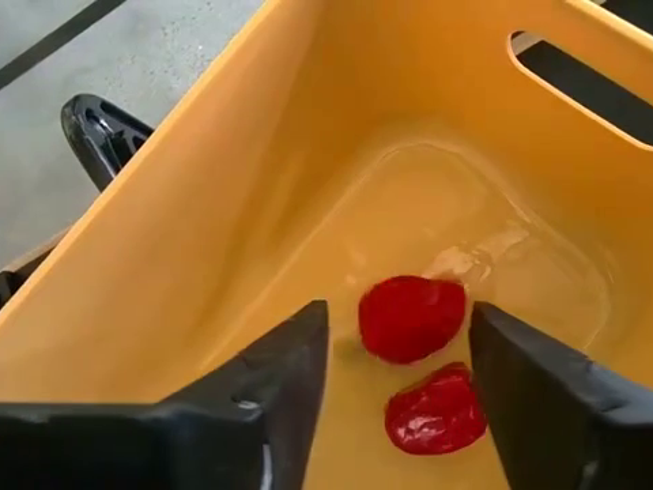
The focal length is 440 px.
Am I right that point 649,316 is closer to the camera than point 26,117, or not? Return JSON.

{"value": true}

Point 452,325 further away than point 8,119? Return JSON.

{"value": false}

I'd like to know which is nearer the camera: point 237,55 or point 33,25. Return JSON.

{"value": "point 237,55"}

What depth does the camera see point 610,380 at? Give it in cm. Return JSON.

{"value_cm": 6.4}

